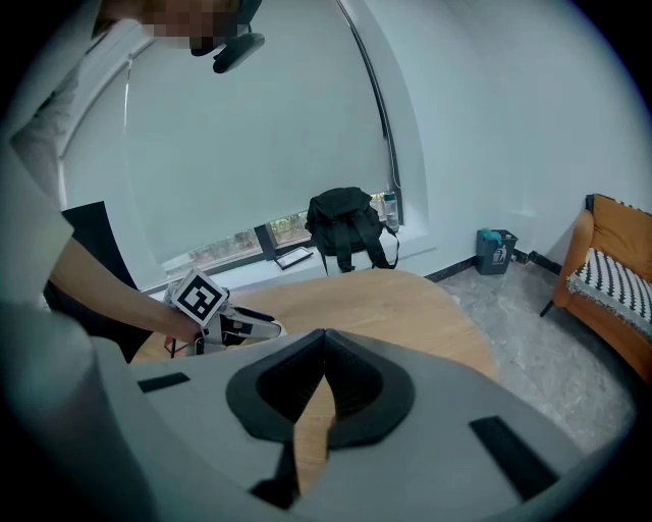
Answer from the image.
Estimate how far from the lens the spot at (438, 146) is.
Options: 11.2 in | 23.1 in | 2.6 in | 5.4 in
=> 23.1 in
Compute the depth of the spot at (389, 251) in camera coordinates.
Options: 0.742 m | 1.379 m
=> 0.742 m
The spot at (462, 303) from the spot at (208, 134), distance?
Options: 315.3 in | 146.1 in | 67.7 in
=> 67.7 in
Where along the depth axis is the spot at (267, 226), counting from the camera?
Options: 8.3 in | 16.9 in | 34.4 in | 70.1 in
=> 34.4 in
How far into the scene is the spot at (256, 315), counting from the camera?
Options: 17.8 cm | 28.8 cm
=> 28.8 cm
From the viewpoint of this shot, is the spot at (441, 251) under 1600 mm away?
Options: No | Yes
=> Yes
